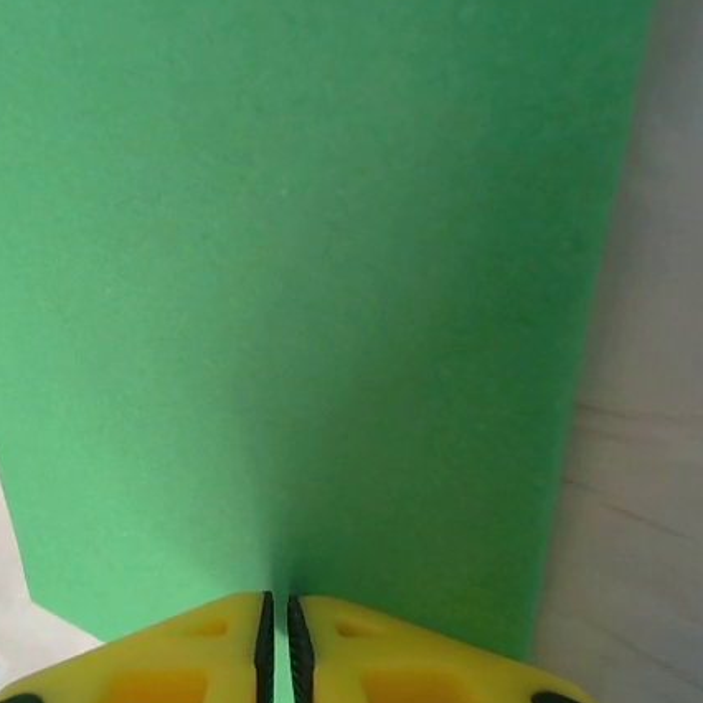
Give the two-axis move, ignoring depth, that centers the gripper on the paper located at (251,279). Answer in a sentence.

That's 0.00 metres to the left and 0.05 metres up.

